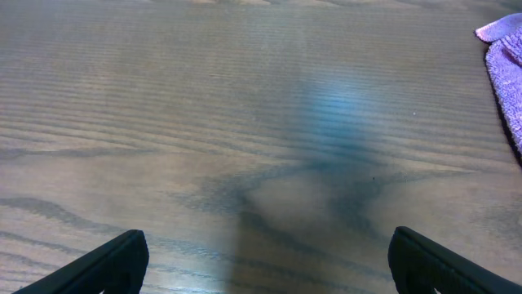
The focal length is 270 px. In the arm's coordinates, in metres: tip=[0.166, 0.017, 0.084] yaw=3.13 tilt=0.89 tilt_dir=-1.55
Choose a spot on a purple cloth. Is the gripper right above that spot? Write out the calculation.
Purple cloth: at (501, 33)
Where the gripper would land: (265, 255)
Error right in the picture ≈ 0.226 m
Error up in the picture ≈ 0.201 m
Picture right, in the arm's axes = (cos(yaw), sin(yaw)) = (cos(3.13), sin(3.13)) = (-1.000, 0.012)
Picture up, in the arm's axes = (-sin(yaw), cos(yaw)) = (-0.012, -1.000)
Move = error right × picture right + error up × picture up = 0.226 × (-1.000, 0.012) + 0.201 × (-0.012, -1.000) = (-0.228, -0.198) m
Target = tip + move = (0.166, 0.017) + (-0.228, -0.198) = (-0.062, -0.181) m
Distance to move = √((-0.228)² + (-0.198)²) = 0.302 m
Lined up (within 0.02 m)? 0.302 ≥ 0.02, so no
